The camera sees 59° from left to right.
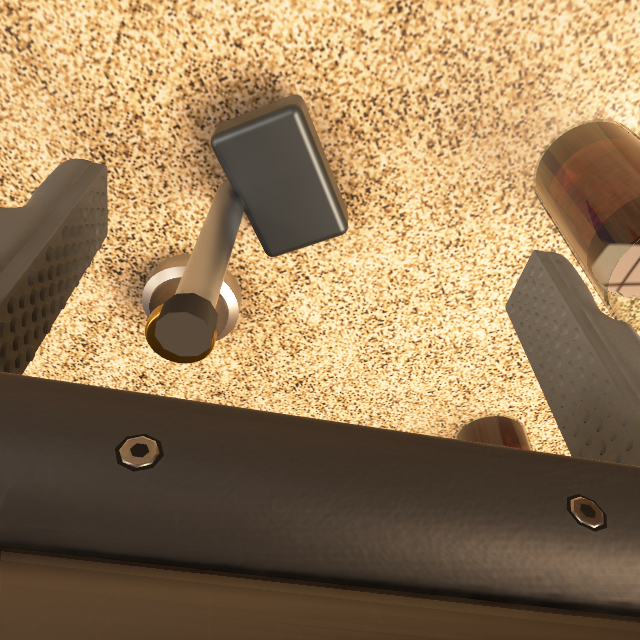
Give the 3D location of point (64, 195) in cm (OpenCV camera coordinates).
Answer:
(-5.5, -2.7, 12.2)

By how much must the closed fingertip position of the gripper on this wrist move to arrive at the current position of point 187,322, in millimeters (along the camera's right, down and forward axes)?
(-81, 22, 192)

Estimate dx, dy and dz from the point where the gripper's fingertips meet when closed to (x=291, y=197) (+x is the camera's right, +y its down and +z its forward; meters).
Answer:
(-0.025, -0.081, 0.324)

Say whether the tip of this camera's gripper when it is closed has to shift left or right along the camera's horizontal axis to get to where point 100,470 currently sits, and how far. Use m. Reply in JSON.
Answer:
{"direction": "left", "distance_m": 0.022}

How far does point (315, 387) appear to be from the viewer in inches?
27.19

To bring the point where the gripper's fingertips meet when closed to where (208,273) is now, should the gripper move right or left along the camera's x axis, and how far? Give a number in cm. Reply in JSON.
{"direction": "left", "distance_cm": 7.6}

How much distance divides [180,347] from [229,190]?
0.592 feet

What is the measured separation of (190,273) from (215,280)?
0.056 ft

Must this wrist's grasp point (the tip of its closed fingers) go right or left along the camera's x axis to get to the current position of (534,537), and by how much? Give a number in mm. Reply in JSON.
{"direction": "right", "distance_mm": 22}

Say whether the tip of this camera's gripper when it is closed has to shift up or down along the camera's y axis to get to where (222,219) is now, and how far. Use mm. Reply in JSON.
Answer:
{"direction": "up", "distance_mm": 57}

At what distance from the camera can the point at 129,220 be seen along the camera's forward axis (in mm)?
561

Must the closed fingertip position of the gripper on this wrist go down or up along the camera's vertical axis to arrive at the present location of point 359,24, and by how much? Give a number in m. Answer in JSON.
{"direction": "up", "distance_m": 0.212}

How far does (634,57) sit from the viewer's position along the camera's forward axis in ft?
1.50

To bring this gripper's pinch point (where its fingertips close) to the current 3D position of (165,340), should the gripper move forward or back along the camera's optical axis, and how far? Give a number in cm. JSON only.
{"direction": "forward", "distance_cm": 20.1}

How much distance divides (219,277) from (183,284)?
0.03m

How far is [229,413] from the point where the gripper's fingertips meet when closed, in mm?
92

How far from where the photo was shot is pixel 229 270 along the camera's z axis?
0.59 meters

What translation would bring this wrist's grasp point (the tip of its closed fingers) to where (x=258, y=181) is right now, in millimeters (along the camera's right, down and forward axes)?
(-51, -93, 317)

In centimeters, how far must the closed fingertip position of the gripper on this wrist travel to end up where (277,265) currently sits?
43.9

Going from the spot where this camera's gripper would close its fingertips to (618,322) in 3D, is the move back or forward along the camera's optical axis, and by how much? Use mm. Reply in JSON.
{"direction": "back", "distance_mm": 23}
